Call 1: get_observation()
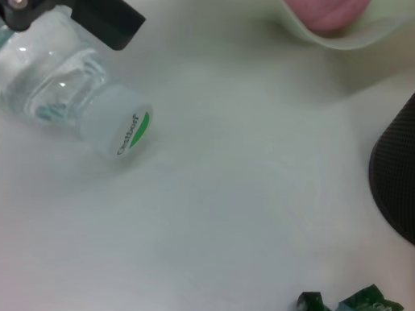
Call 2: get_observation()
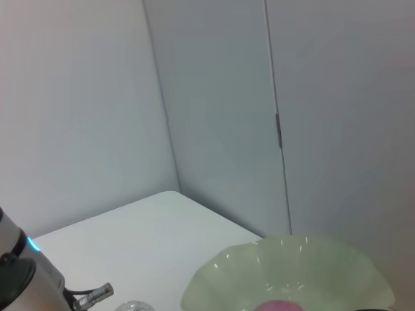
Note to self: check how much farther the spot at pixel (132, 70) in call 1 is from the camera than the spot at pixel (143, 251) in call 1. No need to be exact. 43 mm
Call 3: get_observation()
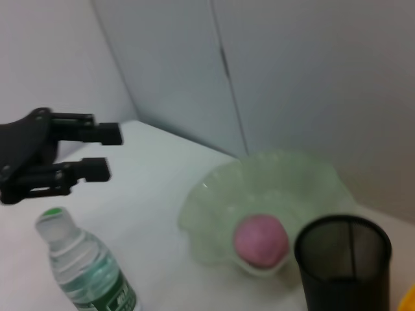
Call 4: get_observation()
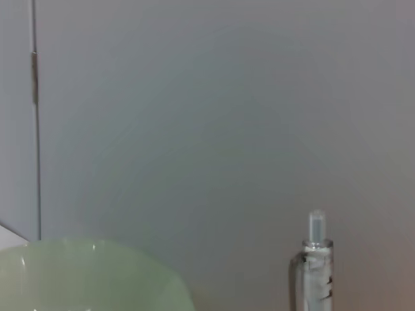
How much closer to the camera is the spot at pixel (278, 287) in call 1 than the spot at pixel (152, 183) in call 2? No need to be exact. 727 mm
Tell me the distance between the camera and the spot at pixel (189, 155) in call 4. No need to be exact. 351 mm
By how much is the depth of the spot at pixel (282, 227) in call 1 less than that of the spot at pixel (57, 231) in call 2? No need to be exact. 609 mm
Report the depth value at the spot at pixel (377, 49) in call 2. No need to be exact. 412 mm
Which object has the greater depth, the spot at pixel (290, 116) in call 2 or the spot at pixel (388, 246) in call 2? the spot at pixel (290, 116) in call 2
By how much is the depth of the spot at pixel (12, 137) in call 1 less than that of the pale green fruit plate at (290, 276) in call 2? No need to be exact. 307 mm
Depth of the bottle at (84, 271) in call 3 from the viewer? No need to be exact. 393 mm
